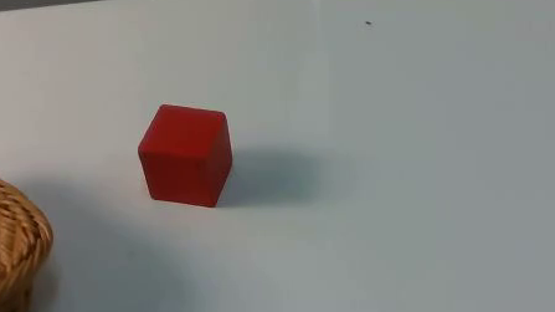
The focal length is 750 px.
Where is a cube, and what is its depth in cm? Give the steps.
Position in the image: (186, 154)
Edge pixels: (178, 202), (192, 107)
Size in pixels = √((192 − 178)² + (202 − 107)²) = 96 px
True size ≈ 6.7 cm
Depth = focal length × true size / size in pixels = 750 × 6.7 / 96 = 52.3 cm
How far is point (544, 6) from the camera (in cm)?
66.8
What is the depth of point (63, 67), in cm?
65.6
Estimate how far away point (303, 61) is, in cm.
64.0
